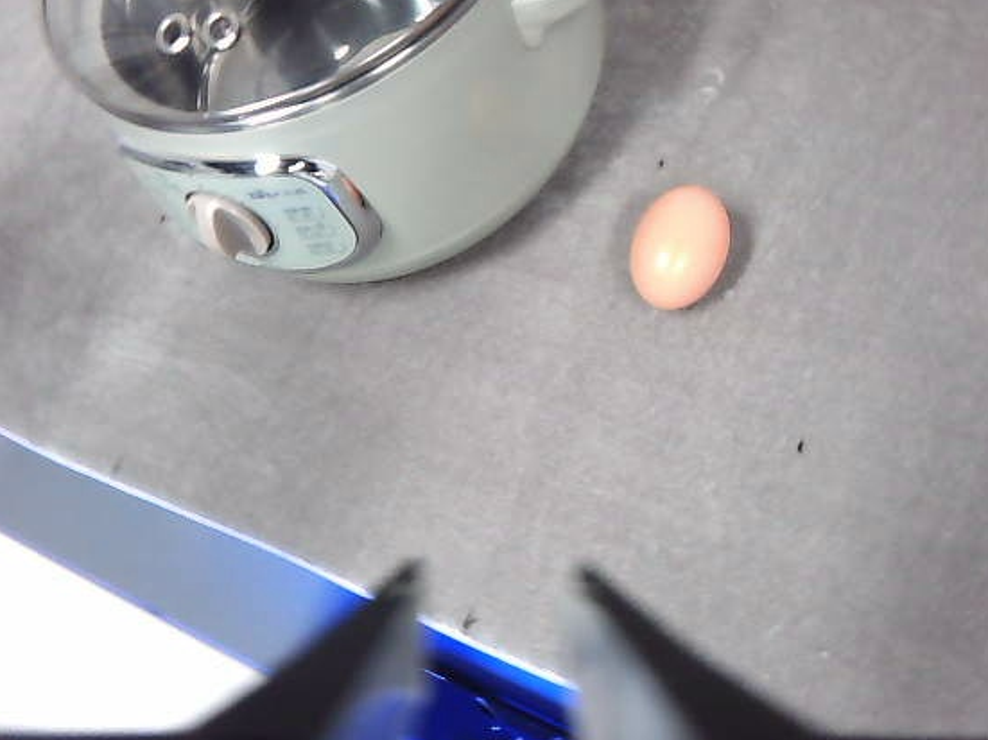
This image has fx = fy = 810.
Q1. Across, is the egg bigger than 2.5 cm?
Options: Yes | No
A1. Yes

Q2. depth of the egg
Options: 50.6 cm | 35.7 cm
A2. 35.7 cm

